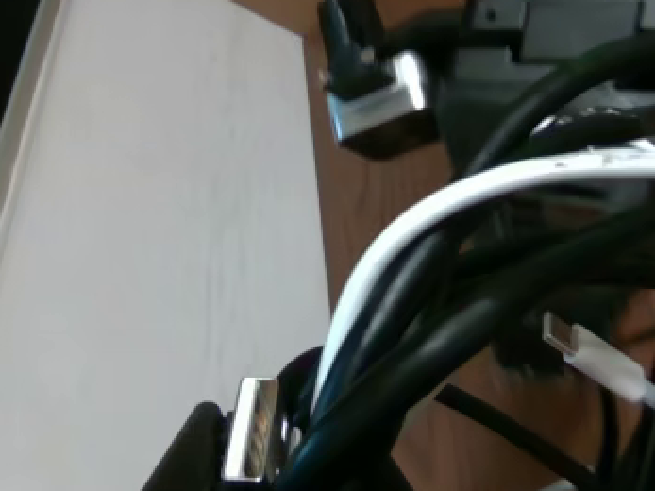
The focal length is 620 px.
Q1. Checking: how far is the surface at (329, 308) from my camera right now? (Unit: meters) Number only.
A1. 0.713

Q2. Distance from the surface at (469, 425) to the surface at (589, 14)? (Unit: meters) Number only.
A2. 0.416

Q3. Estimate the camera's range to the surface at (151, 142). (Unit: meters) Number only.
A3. 0.667

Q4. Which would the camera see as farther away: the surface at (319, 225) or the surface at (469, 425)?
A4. surface at (319, 225)

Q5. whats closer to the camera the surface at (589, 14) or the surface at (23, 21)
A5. surface at (589, 14)

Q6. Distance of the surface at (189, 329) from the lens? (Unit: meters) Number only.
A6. 0.581

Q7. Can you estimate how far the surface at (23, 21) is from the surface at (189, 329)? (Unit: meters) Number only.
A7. 0.514

